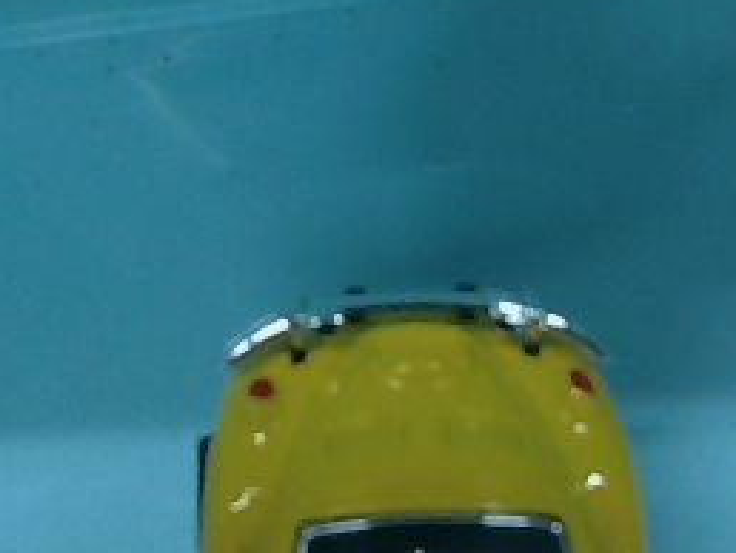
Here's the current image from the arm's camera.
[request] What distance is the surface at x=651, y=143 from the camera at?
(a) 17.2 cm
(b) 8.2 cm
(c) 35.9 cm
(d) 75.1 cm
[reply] a
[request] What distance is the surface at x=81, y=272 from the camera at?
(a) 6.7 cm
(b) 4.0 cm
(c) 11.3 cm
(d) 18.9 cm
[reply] d
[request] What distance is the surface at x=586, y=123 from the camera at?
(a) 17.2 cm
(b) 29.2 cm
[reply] a
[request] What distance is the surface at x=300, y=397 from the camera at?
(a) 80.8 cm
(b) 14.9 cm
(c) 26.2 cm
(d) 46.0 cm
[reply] b
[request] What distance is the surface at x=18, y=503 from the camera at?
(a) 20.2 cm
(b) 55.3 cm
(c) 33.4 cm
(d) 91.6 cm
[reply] a
